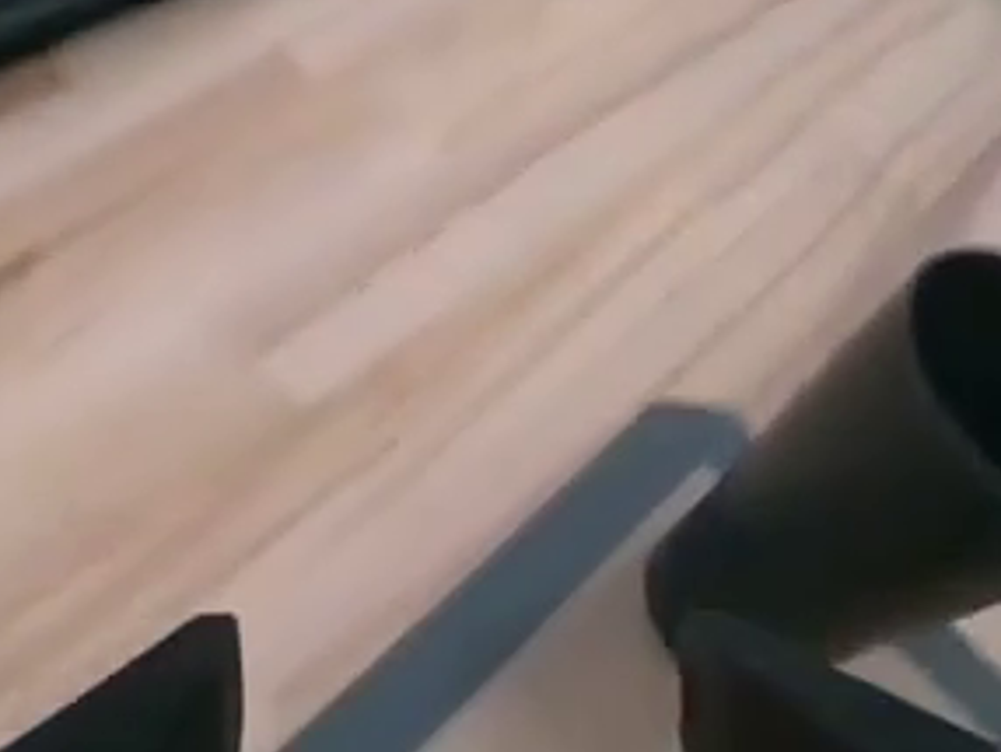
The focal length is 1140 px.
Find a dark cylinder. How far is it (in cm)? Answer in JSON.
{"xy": [936, 470], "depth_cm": 23.6}
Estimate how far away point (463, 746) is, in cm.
30.7
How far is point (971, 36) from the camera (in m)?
0.570
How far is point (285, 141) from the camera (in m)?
0.395
